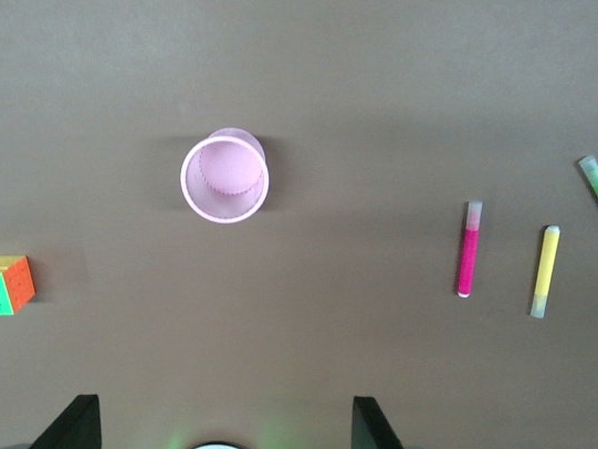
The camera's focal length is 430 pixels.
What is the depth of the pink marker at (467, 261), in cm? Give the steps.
True size ≈ 13.0 cm
Edge pixels: (464, 296), (475, 201)
Size in pixels = √((475 − 464)² + (296 − 201)²) = 96 px
Depth = focal length × true size / size in pixels = 430 × 13.0 / 96 = 58.2 cm
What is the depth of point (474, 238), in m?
0.546
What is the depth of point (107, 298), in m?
0.601
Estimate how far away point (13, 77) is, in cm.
49.0
